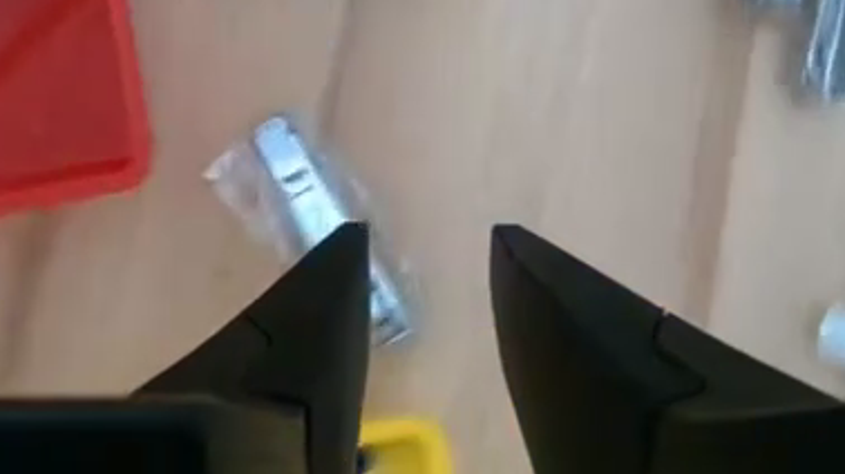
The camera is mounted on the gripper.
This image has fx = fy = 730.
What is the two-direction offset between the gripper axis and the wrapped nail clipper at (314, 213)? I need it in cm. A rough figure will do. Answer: Shift 3cm to the left and 4cm down.
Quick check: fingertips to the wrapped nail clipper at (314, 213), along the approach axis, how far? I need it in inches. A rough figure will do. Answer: Estimated 4in.
